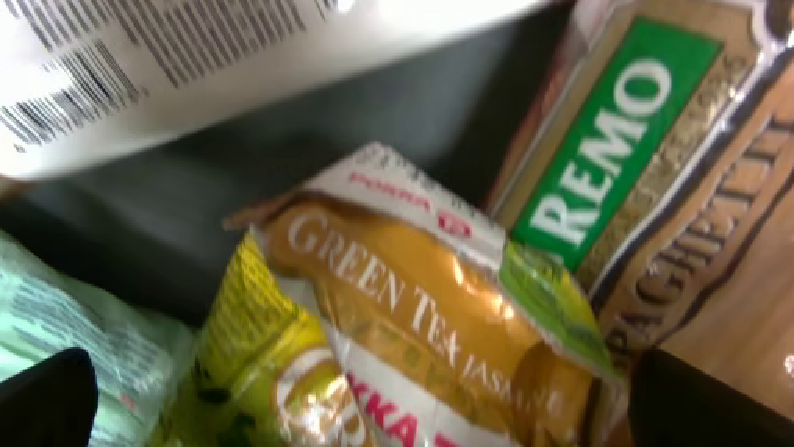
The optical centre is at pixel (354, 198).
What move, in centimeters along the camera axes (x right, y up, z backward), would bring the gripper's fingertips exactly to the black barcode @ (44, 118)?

(-5.9, 4.9, -0.3)

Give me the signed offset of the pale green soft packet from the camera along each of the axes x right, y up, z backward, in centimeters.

(-9.3, -3.0, -13.2)

